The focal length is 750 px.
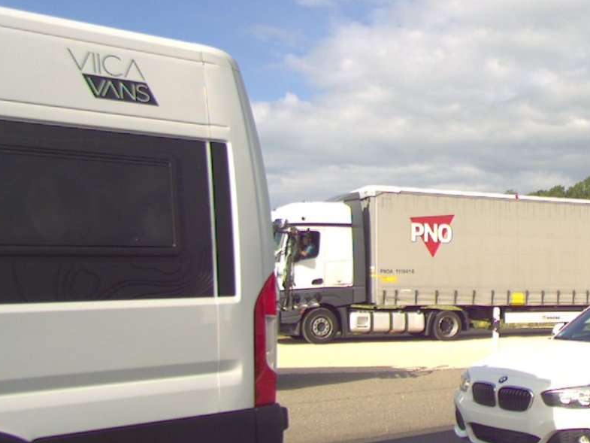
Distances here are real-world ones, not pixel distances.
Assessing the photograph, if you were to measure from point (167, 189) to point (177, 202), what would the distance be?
0.22 feet

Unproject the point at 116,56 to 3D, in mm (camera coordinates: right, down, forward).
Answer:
(-699, -639, 3326)

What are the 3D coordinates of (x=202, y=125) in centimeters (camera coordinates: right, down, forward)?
(-38, -40, 345)

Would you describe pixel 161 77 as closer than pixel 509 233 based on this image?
Yes

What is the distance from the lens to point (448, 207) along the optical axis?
20.6 m

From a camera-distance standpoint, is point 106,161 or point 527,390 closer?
point 106,161

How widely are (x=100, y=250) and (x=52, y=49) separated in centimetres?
77

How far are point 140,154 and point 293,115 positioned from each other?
2.44 feet

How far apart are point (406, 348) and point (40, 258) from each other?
49.1 feet

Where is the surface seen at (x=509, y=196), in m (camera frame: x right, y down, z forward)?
(6.23, -0.74, 21.12)

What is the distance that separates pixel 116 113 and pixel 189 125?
0.96ft

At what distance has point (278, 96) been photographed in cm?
357

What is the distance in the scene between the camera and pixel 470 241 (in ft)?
67.9

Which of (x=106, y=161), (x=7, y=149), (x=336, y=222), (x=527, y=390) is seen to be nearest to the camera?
(x=7, y=149)

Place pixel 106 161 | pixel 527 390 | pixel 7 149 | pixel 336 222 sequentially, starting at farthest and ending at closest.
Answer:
pixel 336 222
pixel 527 390
pixel 106 161
pixel 7 149

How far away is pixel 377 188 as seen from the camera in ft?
66.1

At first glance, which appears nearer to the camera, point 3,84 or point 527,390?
point 3,84

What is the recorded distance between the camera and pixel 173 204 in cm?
328

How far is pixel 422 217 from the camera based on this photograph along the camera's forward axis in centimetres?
2038

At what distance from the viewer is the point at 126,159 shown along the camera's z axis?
322 centimetres

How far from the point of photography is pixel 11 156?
10.1 ft

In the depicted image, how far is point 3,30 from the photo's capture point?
10.3 ft

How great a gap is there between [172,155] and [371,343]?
16.6 metres
